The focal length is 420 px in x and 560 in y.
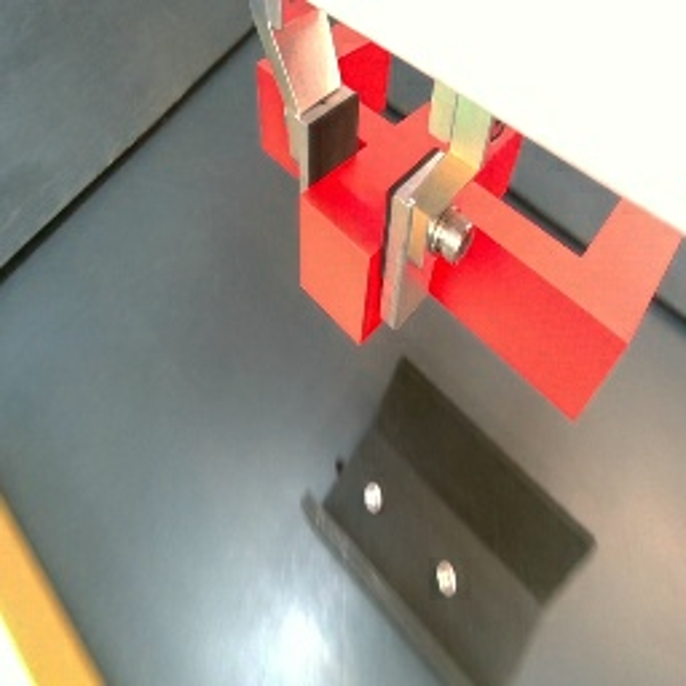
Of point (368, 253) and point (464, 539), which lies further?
point (464, 539)

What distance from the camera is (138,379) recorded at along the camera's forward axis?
0.290m

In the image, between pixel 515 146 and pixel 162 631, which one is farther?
pixel 162 631

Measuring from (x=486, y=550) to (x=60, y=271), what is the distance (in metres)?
0.338

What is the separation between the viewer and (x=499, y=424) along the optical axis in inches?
10.44

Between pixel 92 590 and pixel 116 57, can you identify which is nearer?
pixel 92 590

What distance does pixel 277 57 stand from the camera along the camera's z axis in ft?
0.427

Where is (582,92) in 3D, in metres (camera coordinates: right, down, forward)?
(0.036, -0.028, 0.061)

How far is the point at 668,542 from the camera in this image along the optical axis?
0.237 m

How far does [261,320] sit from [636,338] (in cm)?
25.6

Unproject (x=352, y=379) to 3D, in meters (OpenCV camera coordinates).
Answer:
(0.012, 0.017, 0.281)

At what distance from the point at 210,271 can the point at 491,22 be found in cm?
27.8

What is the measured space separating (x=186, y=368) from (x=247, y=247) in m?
0.083

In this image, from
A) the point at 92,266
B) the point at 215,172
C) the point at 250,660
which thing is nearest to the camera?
the point at 250,660

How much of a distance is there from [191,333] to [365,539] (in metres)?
0.161

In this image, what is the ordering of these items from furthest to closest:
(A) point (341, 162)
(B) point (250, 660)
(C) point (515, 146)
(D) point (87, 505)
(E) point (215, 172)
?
(E) point (215, 172)
(D) point (87, 505)
(B) point (250, 660)
(C) point (515, 146)
(A) point (341, 162)

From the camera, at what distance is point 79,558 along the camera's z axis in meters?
0.252

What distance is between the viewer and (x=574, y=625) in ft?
0.742

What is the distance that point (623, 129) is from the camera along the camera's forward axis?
0.195 feet

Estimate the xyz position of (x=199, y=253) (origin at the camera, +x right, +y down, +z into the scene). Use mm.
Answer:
(-104, -54, 323)

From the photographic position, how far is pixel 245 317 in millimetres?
301

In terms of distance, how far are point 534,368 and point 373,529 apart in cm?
13.2

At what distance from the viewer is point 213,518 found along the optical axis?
25.6 cm
